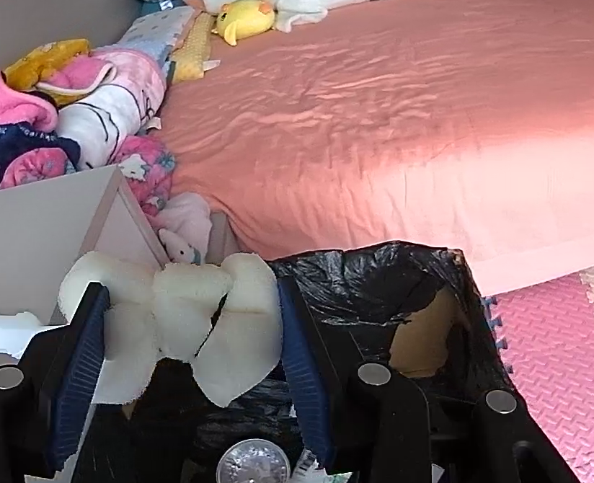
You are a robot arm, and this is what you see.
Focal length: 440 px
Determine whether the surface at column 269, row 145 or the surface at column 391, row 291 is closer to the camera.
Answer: The surface at column 391, row 291.
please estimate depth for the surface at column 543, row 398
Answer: About 846 mm.
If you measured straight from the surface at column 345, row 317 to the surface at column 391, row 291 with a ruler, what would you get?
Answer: About 55 mm.
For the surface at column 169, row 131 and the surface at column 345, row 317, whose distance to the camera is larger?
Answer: The surface at column 169, row 131.
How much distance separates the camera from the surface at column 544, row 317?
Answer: About 985 mm.
